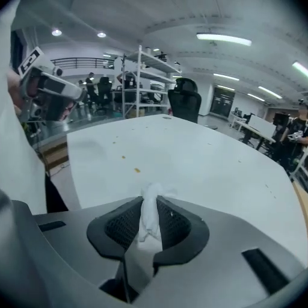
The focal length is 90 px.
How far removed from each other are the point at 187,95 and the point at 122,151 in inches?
36.16

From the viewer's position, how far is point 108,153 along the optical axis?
0.203 meters

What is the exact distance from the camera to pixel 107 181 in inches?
5.45

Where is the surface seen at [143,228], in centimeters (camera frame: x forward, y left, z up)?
(9.5, 1.2, -9.3)

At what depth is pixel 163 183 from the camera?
149 millimetres

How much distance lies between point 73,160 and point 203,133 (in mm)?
471

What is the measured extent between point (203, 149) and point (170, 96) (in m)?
1.029

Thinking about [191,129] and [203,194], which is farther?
[191,129]

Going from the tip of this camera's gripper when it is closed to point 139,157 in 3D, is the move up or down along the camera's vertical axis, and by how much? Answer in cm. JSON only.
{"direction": "up", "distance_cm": 4.5}

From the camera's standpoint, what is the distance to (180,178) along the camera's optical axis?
6.34 inches

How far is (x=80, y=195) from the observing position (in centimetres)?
10.9

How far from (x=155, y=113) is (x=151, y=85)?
41.39 inches

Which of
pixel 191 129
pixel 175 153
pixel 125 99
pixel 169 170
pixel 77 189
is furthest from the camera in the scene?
pixel 125 99

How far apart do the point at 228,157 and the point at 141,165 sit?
0.855 ft

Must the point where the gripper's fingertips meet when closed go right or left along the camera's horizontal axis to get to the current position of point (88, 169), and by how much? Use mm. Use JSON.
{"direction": "left", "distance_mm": 115}

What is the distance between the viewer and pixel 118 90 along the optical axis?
2.771 meters

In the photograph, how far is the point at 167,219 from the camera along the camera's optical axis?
83mm

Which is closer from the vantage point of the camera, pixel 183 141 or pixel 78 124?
pixel 183 141

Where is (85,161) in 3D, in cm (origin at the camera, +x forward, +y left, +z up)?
(17.0, 15.1, -1.7)

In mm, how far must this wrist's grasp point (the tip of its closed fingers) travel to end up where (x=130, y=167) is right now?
78

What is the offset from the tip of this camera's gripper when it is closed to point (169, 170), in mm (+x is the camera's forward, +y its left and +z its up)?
(69, -42, 20)

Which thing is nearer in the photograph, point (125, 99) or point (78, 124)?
point (78, 124)

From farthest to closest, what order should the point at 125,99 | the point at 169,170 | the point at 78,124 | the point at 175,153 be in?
the point at 125,99, the point at 78,124, the point at 175,153, the point at 169,170

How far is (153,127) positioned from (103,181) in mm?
297

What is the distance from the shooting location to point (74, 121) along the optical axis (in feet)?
6.361

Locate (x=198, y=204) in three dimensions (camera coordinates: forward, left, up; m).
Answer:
(0.120, -0.068, -0.076)

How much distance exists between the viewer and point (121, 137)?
0.272m
